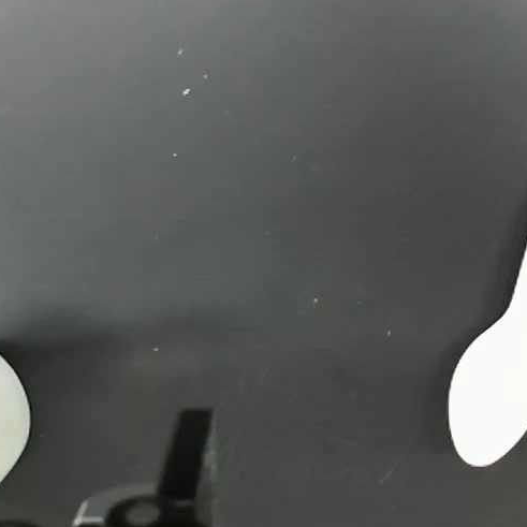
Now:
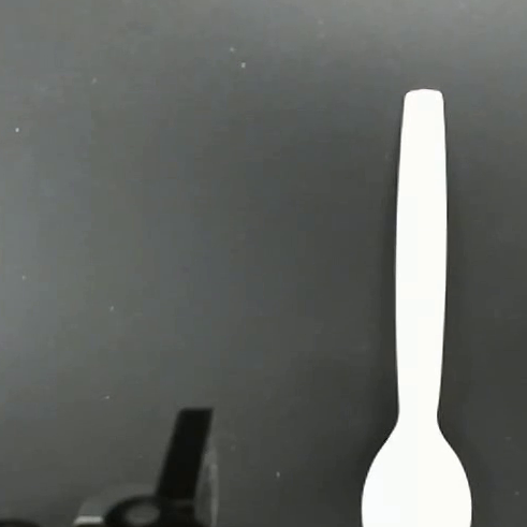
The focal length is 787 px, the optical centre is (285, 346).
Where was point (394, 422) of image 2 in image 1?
[499, 316]
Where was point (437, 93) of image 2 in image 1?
out of view
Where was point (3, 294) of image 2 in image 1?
[207, 124]
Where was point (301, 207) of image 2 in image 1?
[480, 116]
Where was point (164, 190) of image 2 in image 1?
[370, 71]
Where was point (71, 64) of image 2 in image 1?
out of view
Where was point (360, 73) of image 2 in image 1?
out of view
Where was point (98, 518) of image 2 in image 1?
on the gripper
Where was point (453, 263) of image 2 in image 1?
out of view
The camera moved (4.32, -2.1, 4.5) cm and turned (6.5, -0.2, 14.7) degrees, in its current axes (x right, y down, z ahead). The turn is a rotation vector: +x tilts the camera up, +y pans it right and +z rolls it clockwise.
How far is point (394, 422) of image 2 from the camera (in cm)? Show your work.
In image 1: (499, 316)
Lens distortion: small
With the camera's turn undone = (499, 316) rotated by (-6.5, 0.2, -14.7) degrees = (498, 351)
Parallax in x = 498 - 394 = 104 px
Pixels from centre = 498 - 285 = 213 px
Depth = (focal length * move right - pixels from centre * move ahead) / parallax = (787 * 4.32 - 213 * 4.5) / 104 = (3399.84 - 958.5) / 104 = 2441.34 / 104 = 23.5 cm
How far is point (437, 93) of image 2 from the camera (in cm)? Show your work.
In image 1: out of view, so can't triangulate
Estimated depth ~ 21.1 cm
